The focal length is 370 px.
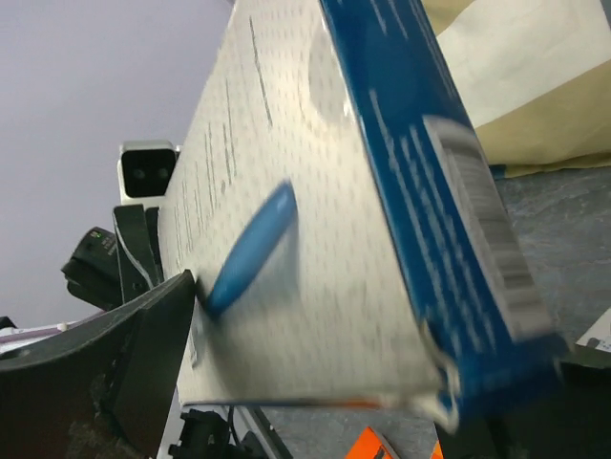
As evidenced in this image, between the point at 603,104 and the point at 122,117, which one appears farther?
the point at 122,117

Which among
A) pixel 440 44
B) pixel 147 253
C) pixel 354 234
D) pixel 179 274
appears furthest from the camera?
pixel 440 44

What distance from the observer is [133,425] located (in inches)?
3.79

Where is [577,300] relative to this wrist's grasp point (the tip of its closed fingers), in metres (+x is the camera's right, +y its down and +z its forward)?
(0.264, 0.047, 0.205)

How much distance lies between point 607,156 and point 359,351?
1.585ft

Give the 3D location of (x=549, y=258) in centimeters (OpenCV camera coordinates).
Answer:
(27.0, 3.1, 40.7)

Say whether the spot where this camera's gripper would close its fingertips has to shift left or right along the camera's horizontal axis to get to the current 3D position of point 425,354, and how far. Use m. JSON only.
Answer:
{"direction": "right", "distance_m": 0.019}

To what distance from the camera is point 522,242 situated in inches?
17.67

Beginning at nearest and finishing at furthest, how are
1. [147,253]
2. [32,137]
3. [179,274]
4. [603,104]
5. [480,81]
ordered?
[179,274], [147,253], [603,104], [480,81], [32,137]

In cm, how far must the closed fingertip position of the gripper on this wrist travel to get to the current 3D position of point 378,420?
38.3

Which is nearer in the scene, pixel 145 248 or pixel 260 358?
pixel 260 358

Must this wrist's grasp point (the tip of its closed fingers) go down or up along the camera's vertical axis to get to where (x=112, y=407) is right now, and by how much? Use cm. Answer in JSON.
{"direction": "down", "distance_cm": 2.0}

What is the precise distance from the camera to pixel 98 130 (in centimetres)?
75.1

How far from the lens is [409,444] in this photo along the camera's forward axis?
0.40 meters

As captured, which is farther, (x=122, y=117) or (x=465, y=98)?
(x=122, y=117)

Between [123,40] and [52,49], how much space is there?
5.23 inches

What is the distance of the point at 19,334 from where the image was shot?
0.42 m

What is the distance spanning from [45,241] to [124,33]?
0.45 m

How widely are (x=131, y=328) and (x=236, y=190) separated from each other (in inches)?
1.81

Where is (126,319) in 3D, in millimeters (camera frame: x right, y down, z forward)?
(-46, 23, 95)

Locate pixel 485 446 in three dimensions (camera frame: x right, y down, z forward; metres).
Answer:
(0.042, 0.050, 0.086)

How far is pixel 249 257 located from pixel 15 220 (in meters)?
0.79

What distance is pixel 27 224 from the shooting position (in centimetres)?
69.9

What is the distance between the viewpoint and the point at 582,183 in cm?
43.3

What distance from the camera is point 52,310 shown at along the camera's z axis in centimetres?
71.6

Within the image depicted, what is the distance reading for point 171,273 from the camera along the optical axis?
0.20m

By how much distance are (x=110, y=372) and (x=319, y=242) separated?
0.190 ft
